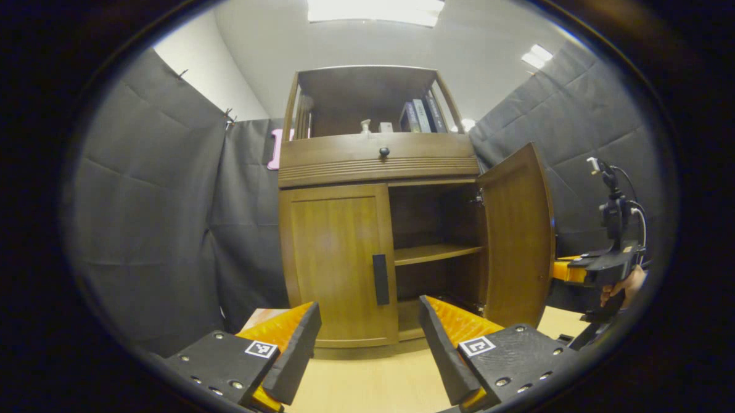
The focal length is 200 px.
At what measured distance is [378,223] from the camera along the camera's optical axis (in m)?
0.414

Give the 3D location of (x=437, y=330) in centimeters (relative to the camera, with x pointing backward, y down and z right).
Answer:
(-8.8, 8.1, 4.1)

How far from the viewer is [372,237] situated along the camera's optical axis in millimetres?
409

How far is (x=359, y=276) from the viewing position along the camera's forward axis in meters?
0.397

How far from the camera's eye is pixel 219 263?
697 millimetres

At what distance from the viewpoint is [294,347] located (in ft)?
0.234

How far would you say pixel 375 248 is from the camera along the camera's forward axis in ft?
1.336

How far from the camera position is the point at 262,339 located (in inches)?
2.82

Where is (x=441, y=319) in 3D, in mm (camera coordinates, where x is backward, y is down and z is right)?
(-101, 83, 48)

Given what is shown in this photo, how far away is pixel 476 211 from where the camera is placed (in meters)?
0.478

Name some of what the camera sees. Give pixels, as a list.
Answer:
- brown wooden shoe cabinet (376, 227)
